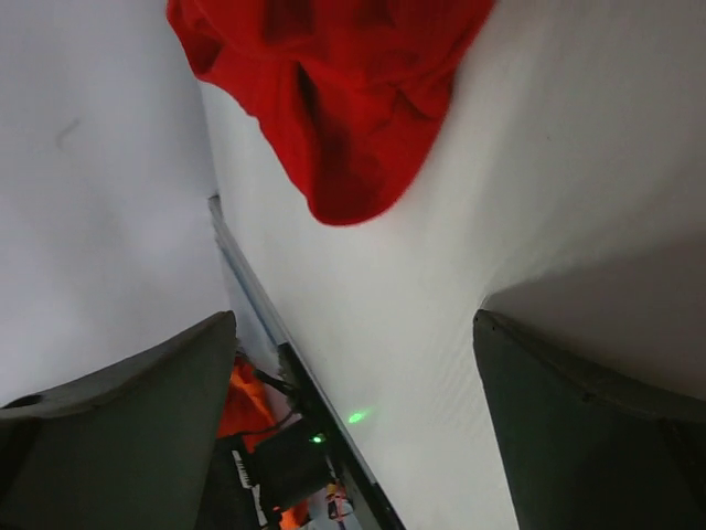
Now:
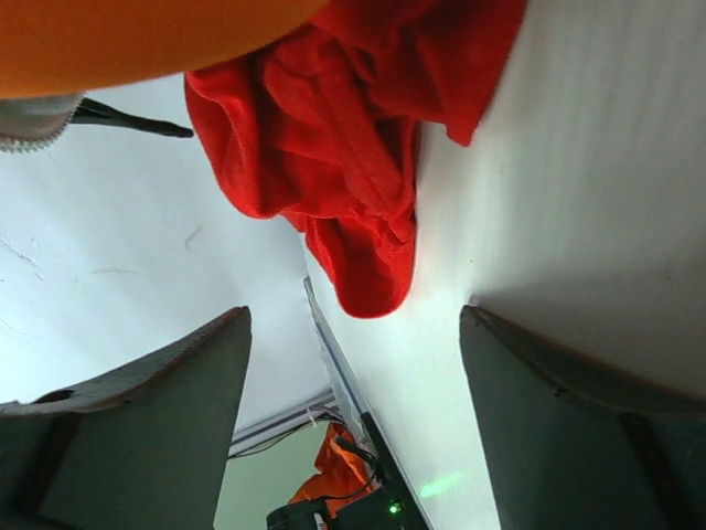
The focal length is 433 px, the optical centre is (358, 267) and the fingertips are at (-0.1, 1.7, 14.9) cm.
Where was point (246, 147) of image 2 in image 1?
out of view
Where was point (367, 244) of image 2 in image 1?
[346, 134]
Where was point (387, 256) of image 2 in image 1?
[382, 147]
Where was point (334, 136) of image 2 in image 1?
out of view
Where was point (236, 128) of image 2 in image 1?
out of view
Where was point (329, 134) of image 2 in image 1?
out of view
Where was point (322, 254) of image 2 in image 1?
[289, 136]
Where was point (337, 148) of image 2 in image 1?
out of view
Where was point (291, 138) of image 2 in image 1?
out of view
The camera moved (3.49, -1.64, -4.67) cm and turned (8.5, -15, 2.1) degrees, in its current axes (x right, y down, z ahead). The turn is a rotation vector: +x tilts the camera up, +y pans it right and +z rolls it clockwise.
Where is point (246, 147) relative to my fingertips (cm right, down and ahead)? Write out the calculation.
Same point in image 1: out of view, so can't triangulate
Estimated depth ≈ 13.7 cm
Right of the camera = (x - centre x) · depth / focal length = (246 - 358) · 13.7 / 433 = -3.5 cm
Down from the camera = (y - centre y) · depth / focal length = (147 - 267) · 13.7 / 433 = -3.8 cm
Offset = (right, down, depth) - fingertips = (-3.5, -3.8, 13.7) - (-0.1, 1.7, 14.9) = (-3.4, -5.5, -1.2) cm
Would the fingertips close on that exact spot? no
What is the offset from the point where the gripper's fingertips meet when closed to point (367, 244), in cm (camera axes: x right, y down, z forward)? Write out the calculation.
Same point in image 1: (346, 134)
Lens distortion: small
Without the rotation = (346, 134) rotated by (-8.5, 15, -2.1) degrees = (456, 198)
Parallax in x = 456 - 367 = 89 px
Pixels from centre = 456 - 358 = 98 px
Depth = (focal length · move right - pixels from centre · move ahead) / parallax = (433 · 3.49 - 98 · (-4.67)) / 89 = (1511.17 - (-457.66)) / 89 = 1968.83 / 89 = 22.1 cm
Right of the camera = (x - centre x) · depth / focal length = (367 - 358) · 22.1 / 433 = 0.5 cm
Down from the camera = (y - centre y) · depth / focal length = (244 - 267) · 22.1 / 433 = -1.2 cm
Offset = (right, down, depth) - fingertips = (0.5, -1.2, 22.1) - (-0.1, 1.7, 14.9) = (0.6, -2.9, 7.2) cm
Would the fingertips close on that exact spot? no
